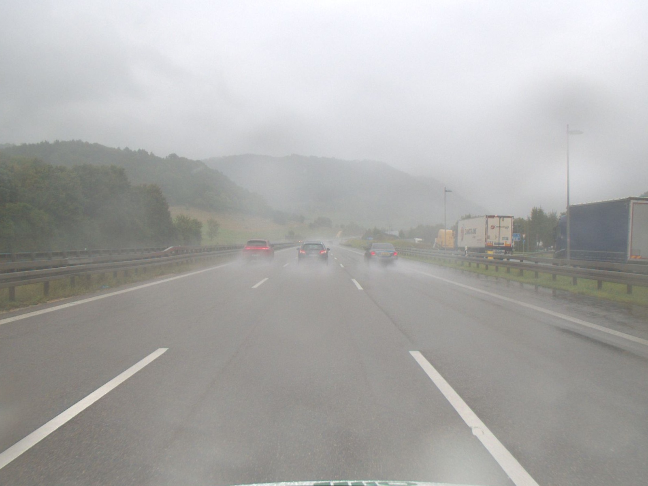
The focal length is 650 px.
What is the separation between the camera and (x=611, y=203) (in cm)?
3247

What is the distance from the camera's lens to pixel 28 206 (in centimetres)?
6850

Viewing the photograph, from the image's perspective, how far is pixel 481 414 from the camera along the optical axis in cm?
595

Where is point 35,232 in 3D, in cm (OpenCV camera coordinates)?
(-3056, -105, 6971)

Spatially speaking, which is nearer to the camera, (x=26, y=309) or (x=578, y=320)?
(x=578, y=320)

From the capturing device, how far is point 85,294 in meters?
18.9

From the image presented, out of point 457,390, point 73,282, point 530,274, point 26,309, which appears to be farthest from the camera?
point 530,274

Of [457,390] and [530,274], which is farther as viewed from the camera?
[530,274]

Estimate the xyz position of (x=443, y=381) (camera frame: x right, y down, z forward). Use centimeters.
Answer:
(132, 146, 725)

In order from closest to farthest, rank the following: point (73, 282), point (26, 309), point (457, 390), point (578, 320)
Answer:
point (457, 390) < point (578, 320) < point (26, 309) < point (73, 282)

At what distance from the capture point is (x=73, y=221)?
78.6 metres

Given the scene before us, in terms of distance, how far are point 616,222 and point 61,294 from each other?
26.5 meters

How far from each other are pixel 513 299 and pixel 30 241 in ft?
197

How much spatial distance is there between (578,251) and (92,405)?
36.6 meters

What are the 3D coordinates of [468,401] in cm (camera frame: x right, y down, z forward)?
(139, 145, 624)

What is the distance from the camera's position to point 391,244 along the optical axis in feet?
128

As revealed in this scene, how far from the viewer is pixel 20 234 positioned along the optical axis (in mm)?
66957

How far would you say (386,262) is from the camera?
38.9m

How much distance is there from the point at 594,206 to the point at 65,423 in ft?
116

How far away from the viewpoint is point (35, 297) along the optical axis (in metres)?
17.0

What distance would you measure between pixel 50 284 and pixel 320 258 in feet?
65.9

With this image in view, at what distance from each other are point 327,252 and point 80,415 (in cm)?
3113

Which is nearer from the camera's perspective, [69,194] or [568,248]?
[568,248]
